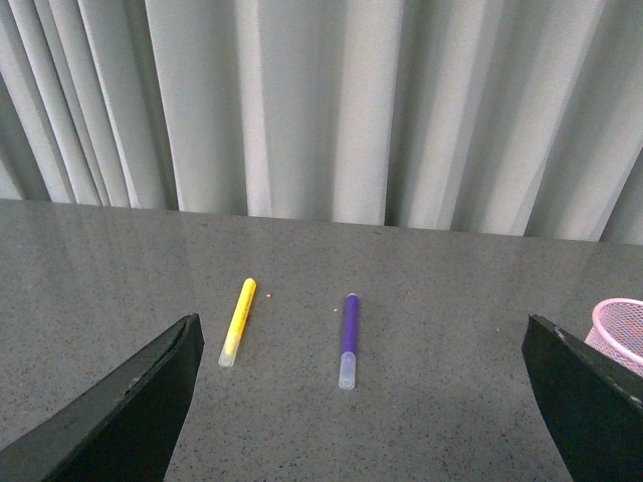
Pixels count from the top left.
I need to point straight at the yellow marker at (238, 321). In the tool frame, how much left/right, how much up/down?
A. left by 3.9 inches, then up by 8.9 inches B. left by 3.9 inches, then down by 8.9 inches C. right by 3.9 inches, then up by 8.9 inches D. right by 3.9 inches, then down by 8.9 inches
B
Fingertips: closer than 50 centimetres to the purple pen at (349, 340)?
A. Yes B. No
A
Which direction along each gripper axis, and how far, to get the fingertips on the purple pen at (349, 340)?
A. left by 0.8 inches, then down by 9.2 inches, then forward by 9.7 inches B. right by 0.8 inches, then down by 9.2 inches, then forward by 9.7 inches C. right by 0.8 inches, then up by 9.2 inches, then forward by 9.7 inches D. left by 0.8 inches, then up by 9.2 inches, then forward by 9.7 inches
B
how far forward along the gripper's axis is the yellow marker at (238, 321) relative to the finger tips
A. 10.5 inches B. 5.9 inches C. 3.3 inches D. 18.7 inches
A
